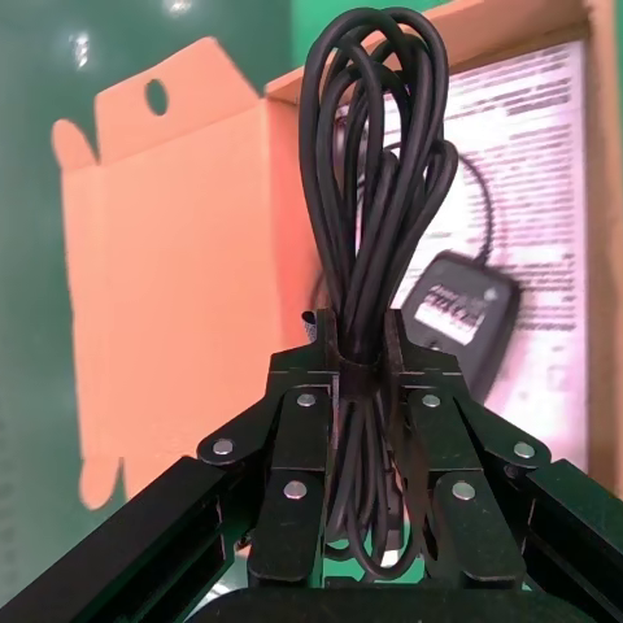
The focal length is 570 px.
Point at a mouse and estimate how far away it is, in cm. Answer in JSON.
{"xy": [457, 316], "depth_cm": 27.5}
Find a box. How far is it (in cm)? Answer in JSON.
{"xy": [609, 261], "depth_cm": 23.2}
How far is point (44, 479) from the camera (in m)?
0.64
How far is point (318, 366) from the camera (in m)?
0.14
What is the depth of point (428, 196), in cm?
14.7
